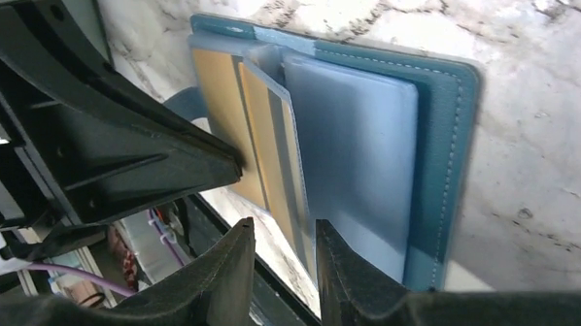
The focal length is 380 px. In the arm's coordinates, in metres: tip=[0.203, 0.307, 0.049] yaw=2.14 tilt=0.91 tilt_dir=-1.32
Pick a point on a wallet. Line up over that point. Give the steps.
Wallet: pixel (351, 135)
Where the gripper would land: (331, 200)
Gap right in the image ≈ 0.010 m
Gap up in the image ≈ 0.035 m
Image right, in the arm's axes = (cos(yaw), sin(yaw)) = (cos(2.14), sin(2.14)) = (-0.539, 0.842)
Image up, in the arm's axes = (-sin(yaw), cos(yaw)) = (-0.842, -0.539)
Move = gap right × image right + gap up × image up = 0.010 × (-0.539, 0.842) + 0.035 × (-0.842, -0.539) = (-0.035, -0.010) m
Goal = tip + move = (0.203, 0.307) + (-0.035, -0.010) = (0.168, 0.297) m
Length of the move = √((-0.035)² + (-0.010)²) = 0.036 m
Lined up before moving (within 0.02 m)? 0.036 ≥ 0.02, so no
